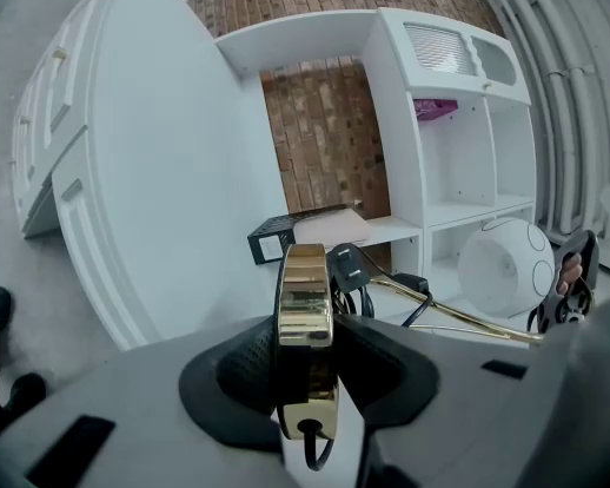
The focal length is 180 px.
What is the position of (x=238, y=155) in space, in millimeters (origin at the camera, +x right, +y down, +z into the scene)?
(-211, -278, 501)

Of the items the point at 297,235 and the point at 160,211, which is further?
the point at 297,235

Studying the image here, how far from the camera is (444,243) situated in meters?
0.751

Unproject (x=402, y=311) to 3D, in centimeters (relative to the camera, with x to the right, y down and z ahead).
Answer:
(34.6, 24.8, 57.9)

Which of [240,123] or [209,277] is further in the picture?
[240,123]

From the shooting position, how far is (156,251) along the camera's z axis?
198mm

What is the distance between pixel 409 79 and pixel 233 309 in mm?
735

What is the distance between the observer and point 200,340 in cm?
7.4

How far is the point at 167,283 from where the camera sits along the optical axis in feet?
0.693

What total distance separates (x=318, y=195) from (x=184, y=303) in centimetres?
67.6

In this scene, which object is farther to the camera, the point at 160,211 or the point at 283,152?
the point at 283,152

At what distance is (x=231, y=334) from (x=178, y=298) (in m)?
0.208

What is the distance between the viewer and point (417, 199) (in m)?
0.476

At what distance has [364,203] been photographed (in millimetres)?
787

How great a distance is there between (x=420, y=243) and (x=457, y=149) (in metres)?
0.480

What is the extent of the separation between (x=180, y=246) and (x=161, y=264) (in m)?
0.048

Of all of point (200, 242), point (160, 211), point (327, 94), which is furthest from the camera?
point (327, 94)

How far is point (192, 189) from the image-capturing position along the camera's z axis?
0.287m

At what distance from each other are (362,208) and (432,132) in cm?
47.4

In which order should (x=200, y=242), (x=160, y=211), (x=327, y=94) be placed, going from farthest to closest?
(x=327, y=94) > (x=200, y=242) > (x=160, y=211)

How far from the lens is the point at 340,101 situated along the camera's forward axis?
24.79 inches

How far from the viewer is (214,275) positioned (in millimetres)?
326

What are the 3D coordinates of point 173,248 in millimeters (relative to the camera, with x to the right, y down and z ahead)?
(-195, 9, 232)
